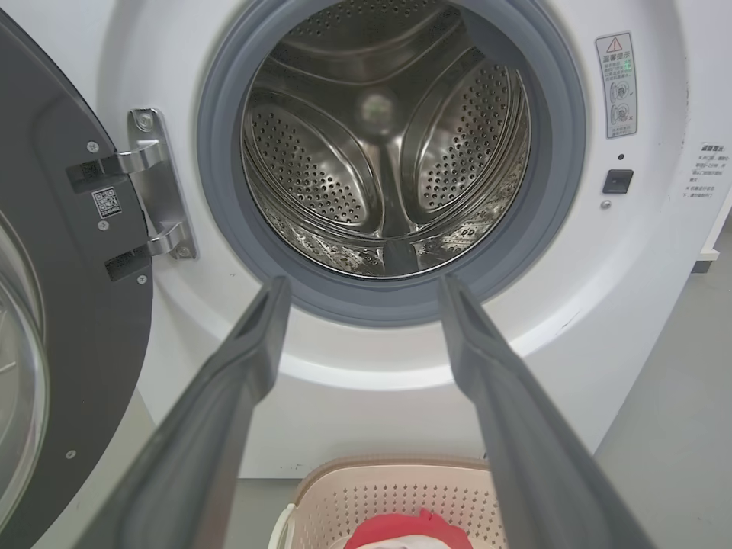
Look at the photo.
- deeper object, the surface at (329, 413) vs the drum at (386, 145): The drum at (386, 145)
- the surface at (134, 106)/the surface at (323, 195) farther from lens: The surface at (323, 195)
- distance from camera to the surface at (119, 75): 28.8 centimetres
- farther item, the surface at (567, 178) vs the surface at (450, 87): The surface at (450, 87)
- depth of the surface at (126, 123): 31.0 centimetres
